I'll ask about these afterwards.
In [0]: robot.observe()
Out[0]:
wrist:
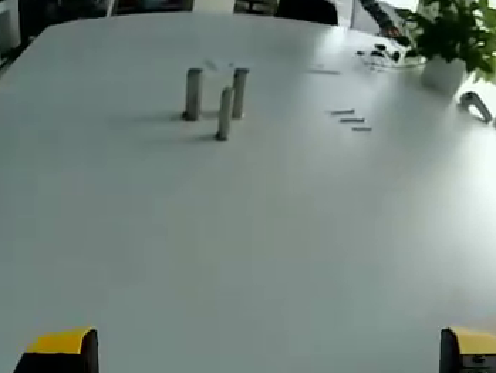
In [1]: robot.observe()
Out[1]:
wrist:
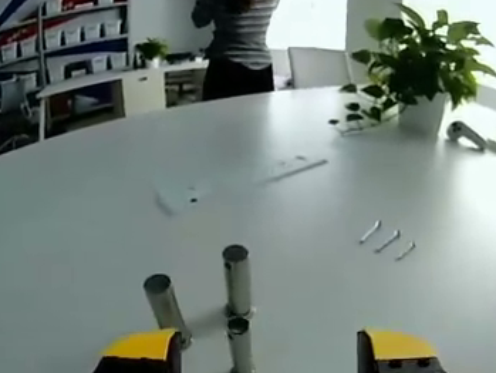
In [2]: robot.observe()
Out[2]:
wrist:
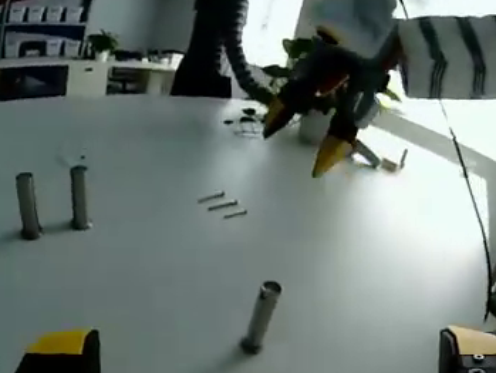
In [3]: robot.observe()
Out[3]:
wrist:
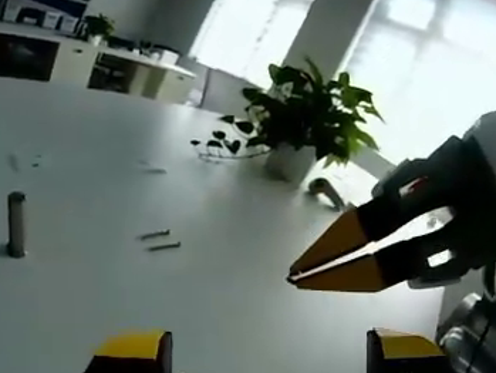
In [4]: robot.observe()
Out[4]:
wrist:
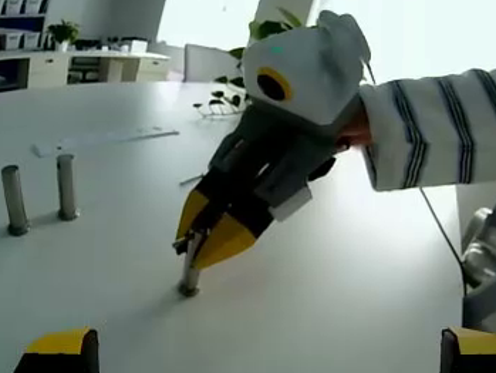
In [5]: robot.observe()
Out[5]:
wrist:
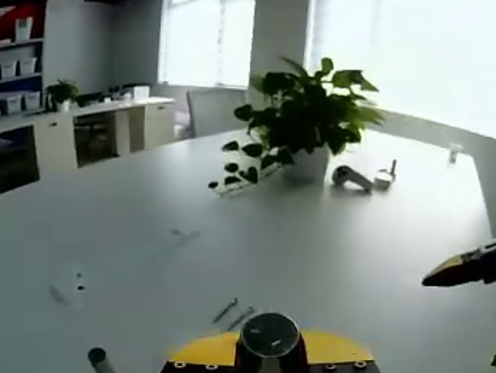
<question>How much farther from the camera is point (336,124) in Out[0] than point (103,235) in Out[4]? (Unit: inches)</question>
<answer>6.5 inches</answer>
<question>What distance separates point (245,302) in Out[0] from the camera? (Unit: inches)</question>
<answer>Approximately 8.2 inches</answer>
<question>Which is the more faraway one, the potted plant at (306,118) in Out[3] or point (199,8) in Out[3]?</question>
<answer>Point (199,8) in Out[3]</answer>
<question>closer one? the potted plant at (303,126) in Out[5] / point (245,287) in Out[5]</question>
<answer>Point (245,287) in Out[5]</answer>
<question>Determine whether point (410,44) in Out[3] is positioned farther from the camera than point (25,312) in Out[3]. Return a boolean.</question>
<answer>True</answer>
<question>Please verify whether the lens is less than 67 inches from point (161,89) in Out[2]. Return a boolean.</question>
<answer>False</answer>
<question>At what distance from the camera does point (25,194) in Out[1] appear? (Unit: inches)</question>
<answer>Approximately 17.0 inches</answer>
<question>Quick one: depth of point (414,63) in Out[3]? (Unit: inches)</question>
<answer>Approximately 82.9 inches</answer>
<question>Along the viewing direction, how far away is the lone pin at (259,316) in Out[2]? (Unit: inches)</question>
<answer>Approximately 7.4 inches</answer>
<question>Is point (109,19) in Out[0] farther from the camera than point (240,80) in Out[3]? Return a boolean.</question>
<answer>False</answer>
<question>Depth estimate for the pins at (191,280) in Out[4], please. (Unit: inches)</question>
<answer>Approximately 8.8 inches</answer>
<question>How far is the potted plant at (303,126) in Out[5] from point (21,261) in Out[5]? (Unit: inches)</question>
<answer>Approximately 28.2 inches</answer>
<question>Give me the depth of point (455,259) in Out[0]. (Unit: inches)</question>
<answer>Approximately 10.4 inches</answer>
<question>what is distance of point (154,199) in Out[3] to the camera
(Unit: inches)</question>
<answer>Approximately 18.3 inches</answer>
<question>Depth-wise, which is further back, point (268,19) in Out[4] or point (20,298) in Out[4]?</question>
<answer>Point (268,19) in Out[4]</answer>
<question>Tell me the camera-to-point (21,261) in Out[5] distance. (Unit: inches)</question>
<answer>Approximately 16.9 inches</answer>
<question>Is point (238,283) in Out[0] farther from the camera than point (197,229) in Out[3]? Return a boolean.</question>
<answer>False</answer>
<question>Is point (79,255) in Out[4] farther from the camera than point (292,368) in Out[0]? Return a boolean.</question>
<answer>True</answer>
